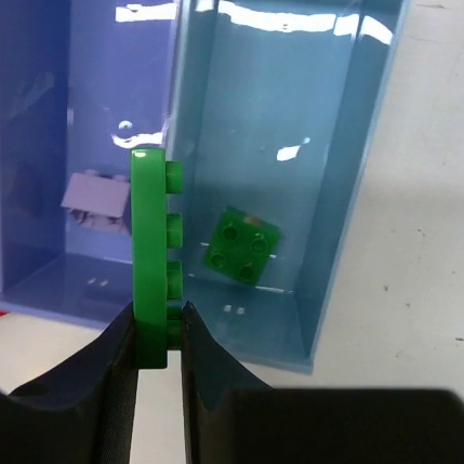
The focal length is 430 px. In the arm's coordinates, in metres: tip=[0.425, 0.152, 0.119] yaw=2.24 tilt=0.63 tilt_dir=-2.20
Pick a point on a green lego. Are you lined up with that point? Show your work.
Green lego: at (242, 242)
Where the gripper would land if lowered vertically: (202, 248)
Offset right in the picture ~ 0.022 m
Offset up in the picture ~ 0.004 m
Picture right, in the arm's axes = (cos(yaw), sin(yaw)) = (cos(2.24), sin(2.24)) = (-0.620, 0.784)
Picture up, in the arm's axes = (-sin(yaw), cos(yaw)) = (-0.784, -0.620)
Move = offset right * picture right + offset up * picture up = 0.022 * (-0.620, 0.784) + 0.004 * (-0.784, -0.620) = (-0.017, 0.015) m
Goal = tip + move = (0.425, 0.152) + (-0.017, 0.015) = (0.408, 0.167) m
Distance to move = sqrt((-0.017)**2 + 0.015**2) = 0.023 m
Lined up (within 0.02 m)? 0.023 >= 0.02, so no
